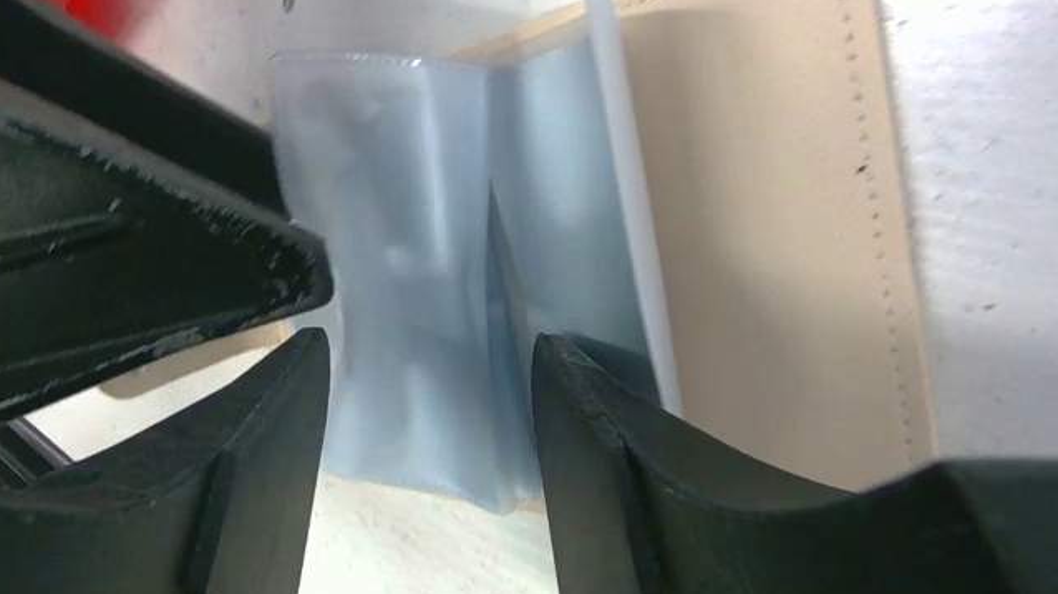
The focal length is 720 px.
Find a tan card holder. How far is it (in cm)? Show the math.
Position in the image: (753, 30)
Opposite edges: (656, 234), (903, 193)
Size in pixels = √((903 − 656)² + (234 − 193)²) = 250 px
Physical size ≈ 4.0 cm
Distance from the camera = focal length × physical size ÷ size in pixels = 720 × 4.0 ÷ 250 = 11.5 cm
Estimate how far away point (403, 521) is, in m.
0.20
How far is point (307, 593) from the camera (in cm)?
24.6
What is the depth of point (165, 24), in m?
0.23
